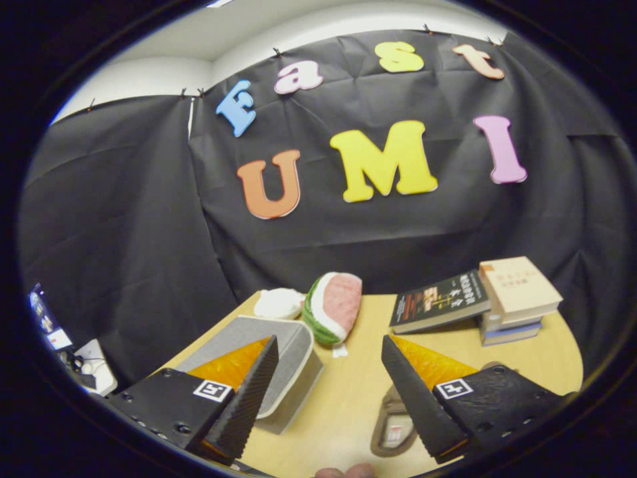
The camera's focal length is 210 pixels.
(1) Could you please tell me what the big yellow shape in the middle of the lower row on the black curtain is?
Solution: It is a letter M.
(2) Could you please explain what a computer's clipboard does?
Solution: It temporarily holds copied or cut data so that it can be pasted elsewhere.
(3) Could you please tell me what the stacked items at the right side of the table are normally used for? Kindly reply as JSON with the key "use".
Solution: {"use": "reading"}
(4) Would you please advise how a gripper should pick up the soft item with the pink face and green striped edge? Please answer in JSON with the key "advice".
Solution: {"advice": "Grip it gently around its sides, letting the soft body compress a little, and lift it slowly."}
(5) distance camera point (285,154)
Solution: 85.8 centimetres
